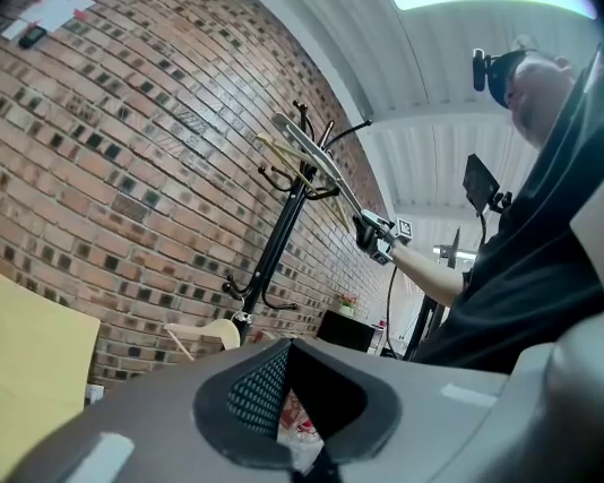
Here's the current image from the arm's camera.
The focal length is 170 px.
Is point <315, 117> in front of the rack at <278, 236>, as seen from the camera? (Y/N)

N

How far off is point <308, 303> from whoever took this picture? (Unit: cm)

approx. 111.4 centimeters

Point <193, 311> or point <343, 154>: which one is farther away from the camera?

point <343, 154>

